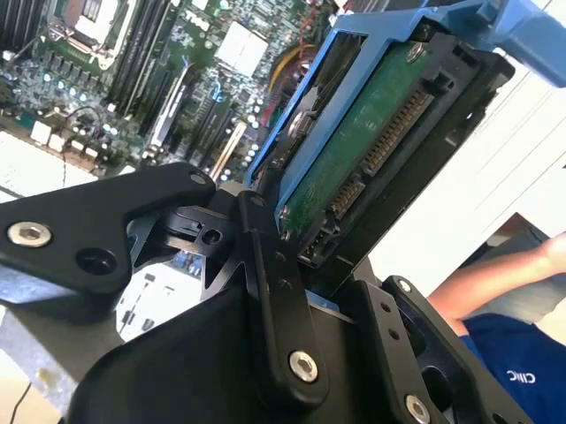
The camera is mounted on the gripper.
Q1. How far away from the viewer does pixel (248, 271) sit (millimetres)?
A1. 88

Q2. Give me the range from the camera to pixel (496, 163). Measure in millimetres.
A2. 487

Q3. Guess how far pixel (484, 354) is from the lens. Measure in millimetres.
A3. 739

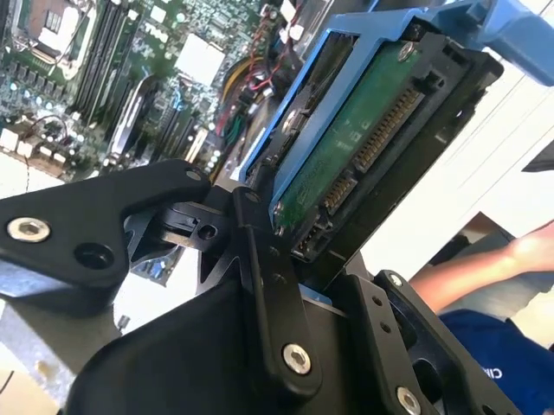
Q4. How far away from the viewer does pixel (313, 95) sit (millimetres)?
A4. 146

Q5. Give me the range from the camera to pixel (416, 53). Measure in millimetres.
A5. 91

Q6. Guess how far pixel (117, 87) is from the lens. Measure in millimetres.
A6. 414

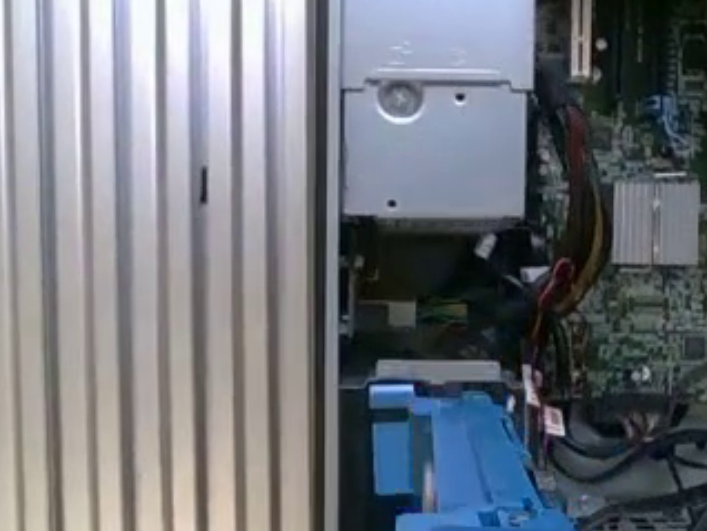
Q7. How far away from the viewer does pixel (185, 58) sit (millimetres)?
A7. 487

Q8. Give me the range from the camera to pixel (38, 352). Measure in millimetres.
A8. 486

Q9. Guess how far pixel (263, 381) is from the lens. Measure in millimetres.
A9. 482

